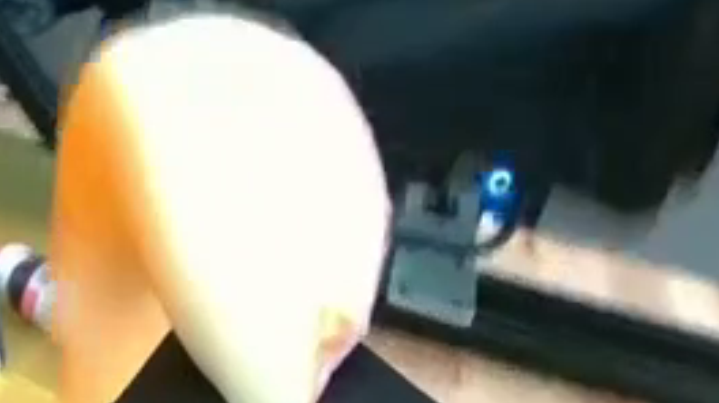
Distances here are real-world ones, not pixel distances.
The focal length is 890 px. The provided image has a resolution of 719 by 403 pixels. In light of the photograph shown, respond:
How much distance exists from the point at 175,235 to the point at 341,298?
17 millimetres

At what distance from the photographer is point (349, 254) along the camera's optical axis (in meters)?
0.089

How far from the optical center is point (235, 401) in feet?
0.252

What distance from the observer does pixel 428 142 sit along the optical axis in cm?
14.9

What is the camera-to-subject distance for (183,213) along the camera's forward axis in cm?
8.3

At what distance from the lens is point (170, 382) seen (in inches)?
3.13

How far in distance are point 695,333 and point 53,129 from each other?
415 millimetres

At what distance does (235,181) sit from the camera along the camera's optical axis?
0.086 metres

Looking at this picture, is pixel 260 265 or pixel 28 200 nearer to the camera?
pixel 260 265

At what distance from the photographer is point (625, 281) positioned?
2.187ft

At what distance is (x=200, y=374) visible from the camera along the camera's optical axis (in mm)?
81

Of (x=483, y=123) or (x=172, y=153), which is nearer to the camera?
(x=172, y=153)

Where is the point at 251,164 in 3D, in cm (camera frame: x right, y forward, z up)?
(-1.1, 8.8, 0.4)

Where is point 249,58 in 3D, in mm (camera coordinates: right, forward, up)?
(-12, 97, 16)

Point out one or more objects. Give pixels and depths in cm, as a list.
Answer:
- donut [216,181]: 8.6 cm

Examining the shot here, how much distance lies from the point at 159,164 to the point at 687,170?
111 millimetres

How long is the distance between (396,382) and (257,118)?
1.17 inches

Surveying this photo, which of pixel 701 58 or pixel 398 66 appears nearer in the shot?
pixel 398 66
